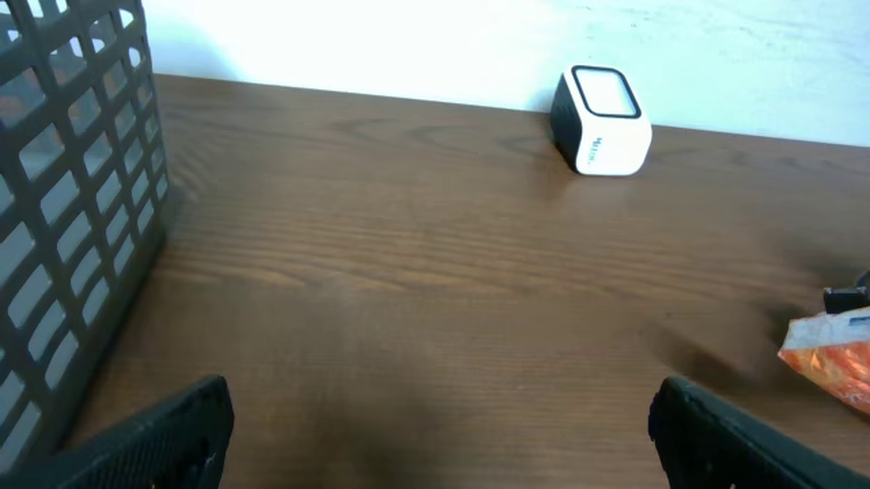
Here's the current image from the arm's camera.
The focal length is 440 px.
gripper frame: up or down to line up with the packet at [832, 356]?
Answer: Down.
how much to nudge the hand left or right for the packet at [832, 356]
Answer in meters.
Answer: Right by 0.231 meters.
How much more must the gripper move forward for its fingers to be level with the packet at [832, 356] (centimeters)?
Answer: 13.0 centimeters.
